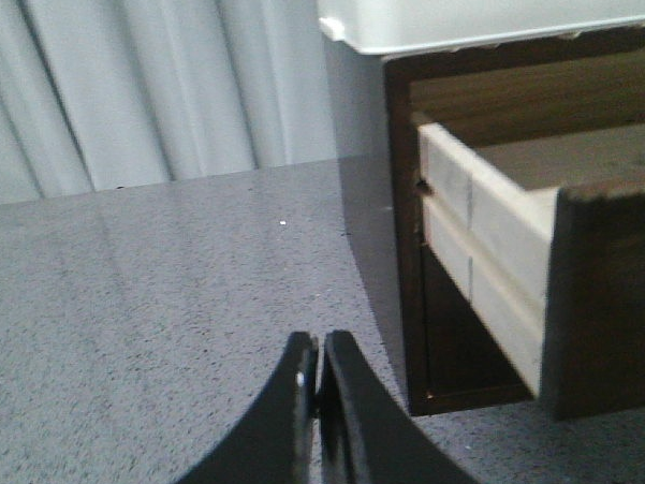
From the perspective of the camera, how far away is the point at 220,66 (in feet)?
2.286

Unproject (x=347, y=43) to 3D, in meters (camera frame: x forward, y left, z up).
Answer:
(0.310, -0.015, 0.118)

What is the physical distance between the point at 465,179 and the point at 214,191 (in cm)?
54.0

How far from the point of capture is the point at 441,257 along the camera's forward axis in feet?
0.825

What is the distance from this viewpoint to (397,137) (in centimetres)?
24.6

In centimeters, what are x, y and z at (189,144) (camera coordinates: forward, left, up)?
(74.1, 18.8, 13.8)

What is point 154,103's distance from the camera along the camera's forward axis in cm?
71.3

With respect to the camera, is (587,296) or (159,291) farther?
(159,291)

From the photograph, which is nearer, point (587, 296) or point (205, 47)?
point (587, 296)

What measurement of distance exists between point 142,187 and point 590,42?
0.637 m

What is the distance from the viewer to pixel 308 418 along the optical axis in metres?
0.083

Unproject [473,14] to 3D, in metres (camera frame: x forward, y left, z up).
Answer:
(0.232, -0.067, 0.101)

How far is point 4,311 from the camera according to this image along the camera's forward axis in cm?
48.5

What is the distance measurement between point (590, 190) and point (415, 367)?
195 mm

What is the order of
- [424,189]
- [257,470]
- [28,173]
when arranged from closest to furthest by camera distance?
1. [257,470]
2. [424,189]
3. [28,173]

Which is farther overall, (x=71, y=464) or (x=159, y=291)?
(x=159, y=291)

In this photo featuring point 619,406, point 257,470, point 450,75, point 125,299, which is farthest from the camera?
point 125,299

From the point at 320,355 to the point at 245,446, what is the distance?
21.3 centimetres

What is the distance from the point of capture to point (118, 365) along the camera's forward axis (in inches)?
15.68

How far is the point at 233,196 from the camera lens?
67.8 centimetres

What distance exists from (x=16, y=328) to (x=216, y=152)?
370 millimetres

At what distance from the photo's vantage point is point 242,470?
0.218 feet

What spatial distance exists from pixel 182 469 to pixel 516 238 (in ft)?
0.782
